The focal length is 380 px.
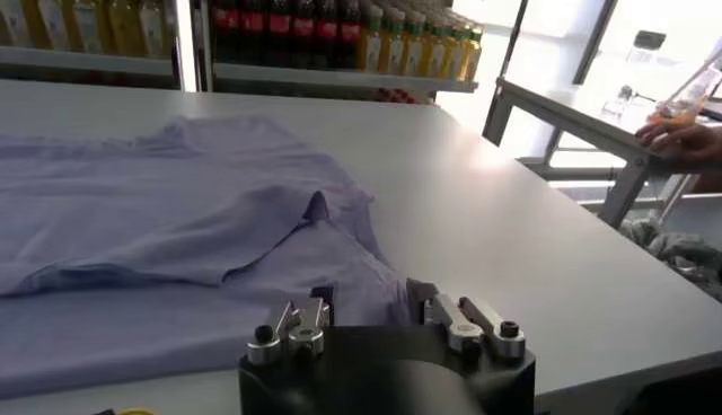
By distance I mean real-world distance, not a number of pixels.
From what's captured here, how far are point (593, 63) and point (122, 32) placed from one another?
2284 mm

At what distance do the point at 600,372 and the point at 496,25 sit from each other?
72.98 inches

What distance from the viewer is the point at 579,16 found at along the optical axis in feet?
6.475

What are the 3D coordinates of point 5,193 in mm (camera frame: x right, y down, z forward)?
(-300, -16, 309)

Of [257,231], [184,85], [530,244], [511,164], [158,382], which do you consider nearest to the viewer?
[158,382]

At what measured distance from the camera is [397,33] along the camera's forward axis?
1.174 m

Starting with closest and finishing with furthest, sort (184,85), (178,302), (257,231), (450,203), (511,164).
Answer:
(178,302) < (257,231) < (450,203) < (511,164) < (184,85)

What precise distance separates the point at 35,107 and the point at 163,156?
0.213m

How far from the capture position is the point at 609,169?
265.2 cm

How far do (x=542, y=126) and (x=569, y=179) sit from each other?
46.1 cm

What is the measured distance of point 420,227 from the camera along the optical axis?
36.9cm

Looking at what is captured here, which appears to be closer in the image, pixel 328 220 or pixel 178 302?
pixel 178 302

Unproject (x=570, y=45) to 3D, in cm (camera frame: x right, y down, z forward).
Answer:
(113.3, -92.1, 205.0)

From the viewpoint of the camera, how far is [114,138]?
1.424ft

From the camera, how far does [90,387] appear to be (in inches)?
7.67

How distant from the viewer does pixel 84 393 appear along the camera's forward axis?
0.191 meters

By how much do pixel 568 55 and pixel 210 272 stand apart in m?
2.394

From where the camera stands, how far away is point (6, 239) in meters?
0.268

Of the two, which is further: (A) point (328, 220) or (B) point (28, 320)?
(A) point (328, 220)

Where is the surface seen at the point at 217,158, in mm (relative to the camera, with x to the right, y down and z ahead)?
(-167, -61, 422)

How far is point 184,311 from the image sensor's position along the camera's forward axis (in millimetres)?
234

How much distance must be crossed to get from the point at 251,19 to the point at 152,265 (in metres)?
0.998

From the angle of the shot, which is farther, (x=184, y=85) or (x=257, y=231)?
(x=184, y=85)
